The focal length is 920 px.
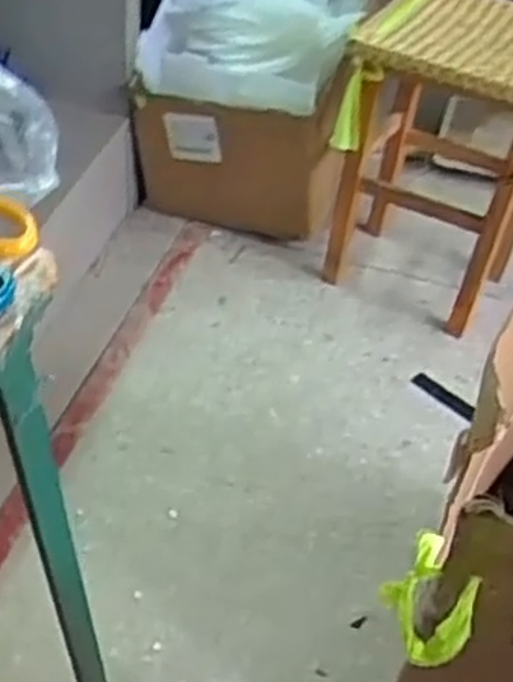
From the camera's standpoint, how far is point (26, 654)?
116.0 cm

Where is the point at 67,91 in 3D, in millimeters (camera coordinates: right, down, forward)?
(-350, -460, 1700)

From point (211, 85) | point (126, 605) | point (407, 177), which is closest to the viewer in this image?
point (126, 605)

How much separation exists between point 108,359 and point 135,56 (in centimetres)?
56.8

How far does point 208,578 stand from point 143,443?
10.76 inches

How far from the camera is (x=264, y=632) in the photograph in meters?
1.246

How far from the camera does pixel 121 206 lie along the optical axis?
6.081 feet

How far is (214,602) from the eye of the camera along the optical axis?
4.176ft

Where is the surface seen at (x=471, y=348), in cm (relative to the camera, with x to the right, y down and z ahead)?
(38.4, 1.6, 172.1)

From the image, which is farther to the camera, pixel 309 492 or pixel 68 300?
pixel 68 300

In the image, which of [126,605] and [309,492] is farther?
[309,492]

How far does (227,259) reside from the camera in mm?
1840

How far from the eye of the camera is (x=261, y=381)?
5.255 feet

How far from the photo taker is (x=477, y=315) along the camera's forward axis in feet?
5.773

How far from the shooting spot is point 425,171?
6.942 feet

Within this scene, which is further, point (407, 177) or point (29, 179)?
point (407, 177)

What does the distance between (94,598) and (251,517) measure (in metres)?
0.274

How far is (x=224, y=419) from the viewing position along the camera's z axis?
5.010ft

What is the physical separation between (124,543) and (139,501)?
9.2 centimetres

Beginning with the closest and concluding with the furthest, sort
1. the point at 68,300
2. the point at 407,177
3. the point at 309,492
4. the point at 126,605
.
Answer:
1. the point at 126,605
2. the point at 309,492
3. the point at 68,300
4. the point at 407,177

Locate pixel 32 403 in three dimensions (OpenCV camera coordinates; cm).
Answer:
(-14.3, 3.9, 57.4)

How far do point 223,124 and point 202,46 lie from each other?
0.143 m

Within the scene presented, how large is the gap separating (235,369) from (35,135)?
0.561 metres
